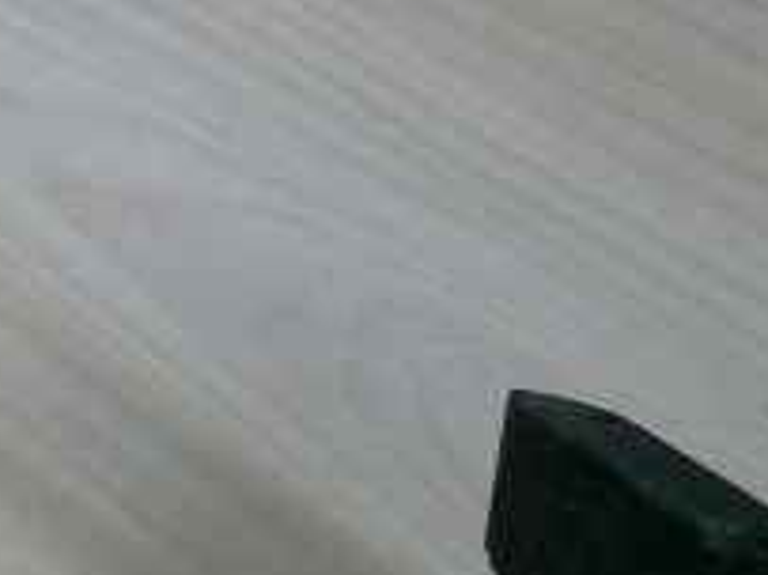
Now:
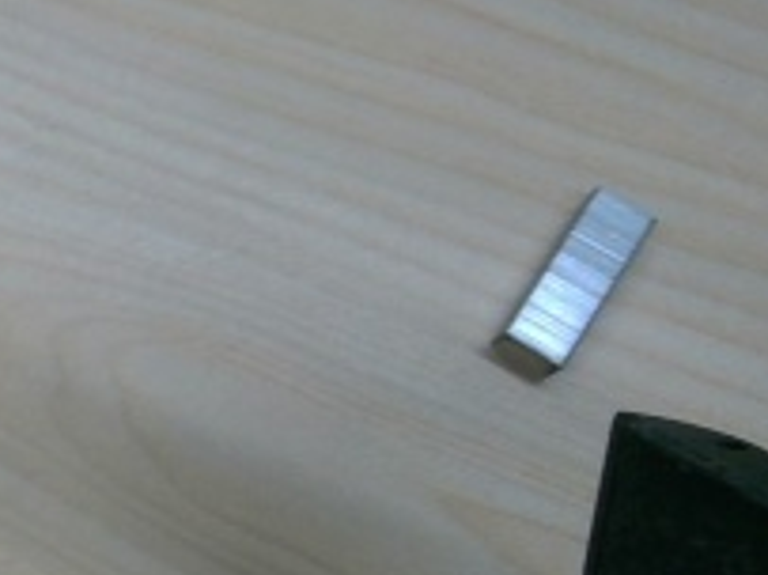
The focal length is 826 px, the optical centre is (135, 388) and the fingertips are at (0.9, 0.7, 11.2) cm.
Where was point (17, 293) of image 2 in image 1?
[329, 265]
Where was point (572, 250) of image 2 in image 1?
out of view
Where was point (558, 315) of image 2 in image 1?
out of view
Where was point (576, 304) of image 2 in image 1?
out of view
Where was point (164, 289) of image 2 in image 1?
[470, 291]
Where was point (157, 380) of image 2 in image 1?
[453, 375]
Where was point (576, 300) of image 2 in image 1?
out of view
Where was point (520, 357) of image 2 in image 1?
out of view
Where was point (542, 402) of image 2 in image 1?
out of view
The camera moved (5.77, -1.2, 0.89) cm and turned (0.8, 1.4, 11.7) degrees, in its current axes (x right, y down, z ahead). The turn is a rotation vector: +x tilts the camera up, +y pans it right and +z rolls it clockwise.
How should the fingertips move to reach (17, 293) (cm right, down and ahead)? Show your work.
Match in image 1: (329, 265)
Lens distortion: small
With the camera's turn undone = (329, 265) rotated by (-0.8, -1.4, -11.7) degrees = (280, 243)
Disparity in x = 280 - 17 = 263 px
Pixels from centre = 280 - 135 = 145 px
Depth = (focal length · move right - pixels from centre · move ahead) / disparity = (826 · 5.77 - 145 · 0.89) / 263 = (4766.02 - 129.05) / 263 = 4636.97 / 263 = 17.6 cm
Right of the camera = (x - centre x) · depth / focal length = (17 - 135) · 17.6 / 826 = -2.5 cm
Down from the camera = (y - centre y) · depth / focal length = (293 - 388) · 17.6 / 826 = -2.0 cm
Offset = (right, down, depth) - fingertips = (-2.5, -2.0, 17.6) - (0.9, 0.7, 11.2) = (-3.4, -2.7, 6.4) cm
Between the fingers? no
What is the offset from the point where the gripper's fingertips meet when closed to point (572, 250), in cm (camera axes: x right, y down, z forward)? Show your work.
Match in image 1: out of view, so can't triangulate
Depth by eye ≈ 15.8 cm
Right of the camera = (x - centre x) · depth / focal length = (572 - 135) · 15.8 / 826 = 8.4 cm
Down from the camera = (y - centre y) · depth / focal length = (250 - 388) · 15.8 / 826 = -2.6 cm
Offset = (right, down, depth) - fingertips = (8.4, -2.6, 15.8) - (0.9, 0.7, 11.2) = (7.5, -3.3, 4.6) cm
Between the fingers? no
